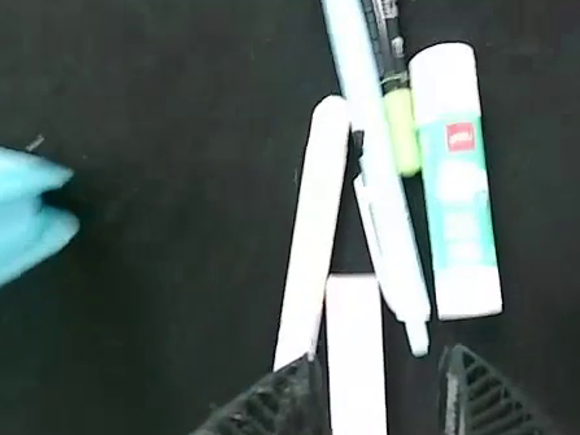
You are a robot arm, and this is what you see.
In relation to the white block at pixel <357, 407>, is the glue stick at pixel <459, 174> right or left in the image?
right
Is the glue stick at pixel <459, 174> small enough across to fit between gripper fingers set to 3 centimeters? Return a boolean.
true
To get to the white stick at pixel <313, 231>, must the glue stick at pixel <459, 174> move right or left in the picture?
left
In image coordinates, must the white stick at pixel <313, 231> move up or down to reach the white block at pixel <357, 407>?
down
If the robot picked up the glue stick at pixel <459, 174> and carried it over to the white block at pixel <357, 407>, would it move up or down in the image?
down
